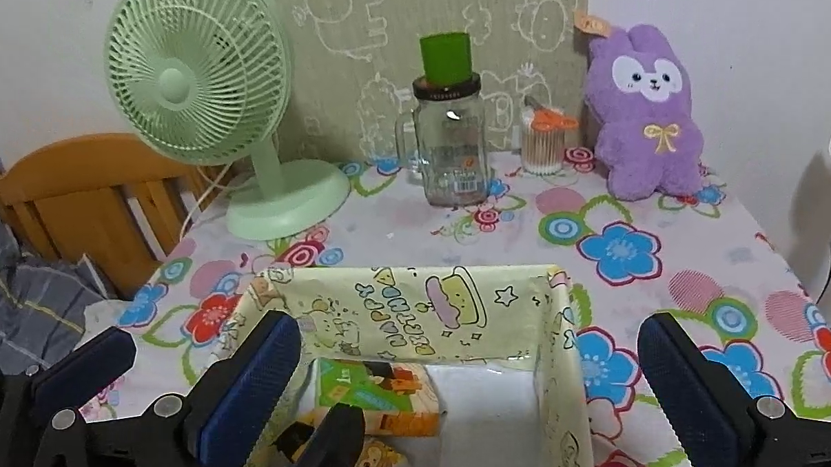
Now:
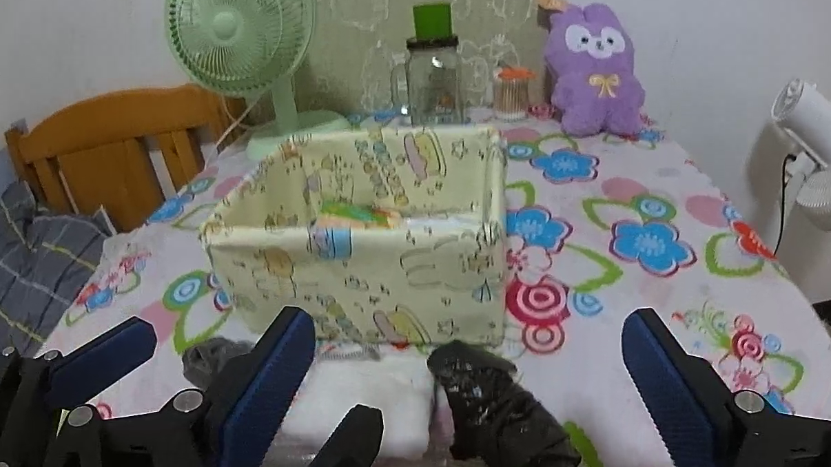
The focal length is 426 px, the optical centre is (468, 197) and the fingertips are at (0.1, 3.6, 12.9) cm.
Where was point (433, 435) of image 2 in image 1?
out of view
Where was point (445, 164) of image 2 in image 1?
[485, 314]
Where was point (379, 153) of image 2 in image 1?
[391, 300]
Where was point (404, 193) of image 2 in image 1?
[429, 344]
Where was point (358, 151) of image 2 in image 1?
[362, 297]
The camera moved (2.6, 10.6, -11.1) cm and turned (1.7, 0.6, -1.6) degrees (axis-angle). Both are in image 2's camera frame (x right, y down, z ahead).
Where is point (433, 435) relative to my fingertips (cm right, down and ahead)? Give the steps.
Same point in image 1: out of view, so can't triangulate
Estimated depth ≈ 21.3 cm
Right of the camera ≈ -2.0 cm
Down from the camera ≈ 13.5 cm
Offset = (right, down, depth) − fingertips = (-2.0, 13.5, 21.3) − (0.1, 3.6, 12.9) = (-2.1, 9.9, 8.4) cm
Would closing now pinch that exact spot? no
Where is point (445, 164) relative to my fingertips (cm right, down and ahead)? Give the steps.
Same point in image 1: (485, 314)
Lens distortion: small
Without the rotation = (485, 314) rotated by (-1.7, -0.6, 1.6) degrees = (477, 328)
Shift in y = 328 − 164 = 164 px
Pixels from centre = 328 − 197 = 131 px
Depth = (focal length × move down − pixels from centre × move ahead) ÷ shift = (426 × 10.6 − 131 × (-11.1)) ÷ 164 = (4515.6 − (-1454.1)) ÷ 164 = 5969.7 ÷ 164 = 36.4 cm
Right of the camera = (x − centre x) × depth ÷ focal length = (445 − 468) × 36.4 ÷ 426 = -2.0 cm
Down from the camera = (y − centre y) × depth ÷ focal length = (164 − 197) × 36.4 ÷ 426 = -2.8 cm
Offset = (right, down, depth) − fingertips = (-2.0, -2.8, 36.4) − (0.1, 3.6, 12.9) = (-2.1, -6.4, 23.5) cm
Would closing now pinch that exact spot? no
